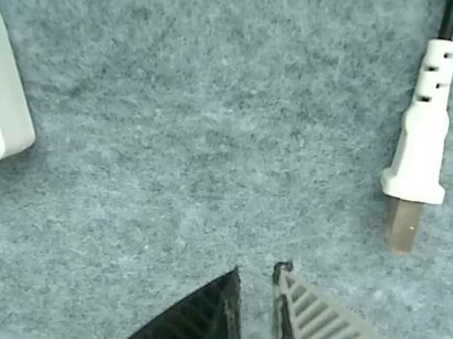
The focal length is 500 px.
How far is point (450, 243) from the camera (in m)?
0.148
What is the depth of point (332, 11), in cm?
12.5
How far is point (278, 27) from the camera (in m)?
0.127
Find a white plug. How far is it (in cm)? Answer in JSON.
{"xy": [412, 177], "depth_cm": 12.0}
